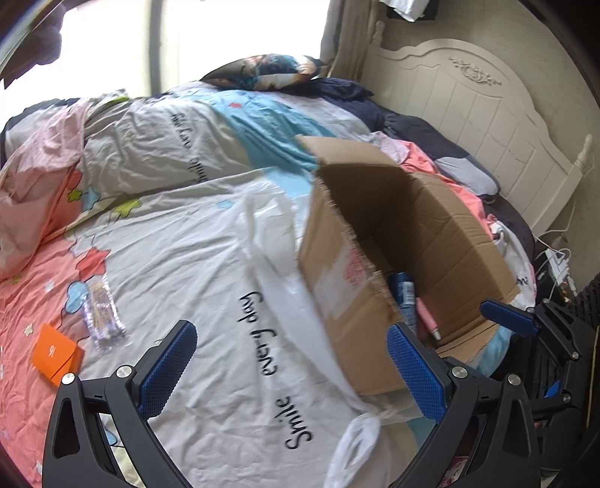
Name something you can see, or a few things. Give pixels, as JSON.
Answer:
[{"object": "orange box", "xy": [56, 351]}]

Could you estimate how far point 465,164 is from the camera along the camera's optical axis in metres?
0.721

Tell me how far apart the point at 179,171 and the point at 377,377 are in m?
0.487

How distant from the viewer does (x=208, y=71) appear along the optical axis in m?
0.902

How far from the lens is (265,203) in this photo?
0.312 metres

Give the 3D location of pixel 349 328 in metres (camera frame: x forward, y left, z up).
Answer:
(0.224, -0.059, -0.072)

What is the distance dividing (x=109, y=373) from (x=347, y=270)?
32.3 centimetres

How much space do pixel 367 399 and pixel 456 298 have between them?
0.178 metres

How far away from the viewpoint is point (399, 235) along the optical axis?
0.346m

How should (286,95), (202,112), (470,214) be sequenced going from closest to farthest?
(470,214)
(202,112)
(286,95)

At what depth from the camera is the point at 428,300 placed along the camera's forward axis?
0.985 feet

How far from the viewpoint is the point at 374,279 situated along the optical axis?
6.59 inches

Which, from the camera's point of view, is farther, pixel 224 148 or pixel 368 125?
pixel 368 125

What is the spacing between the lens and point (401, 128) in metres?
0.830

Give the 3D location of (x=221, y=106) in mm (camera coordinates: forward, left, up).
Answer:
(473, 175, 381)

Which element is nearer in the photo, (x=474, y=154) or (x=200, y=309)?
(x=200, y=309)

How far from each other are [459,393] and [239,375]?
0.800 ft

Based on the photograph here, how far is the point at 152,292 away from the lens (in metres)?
0.292
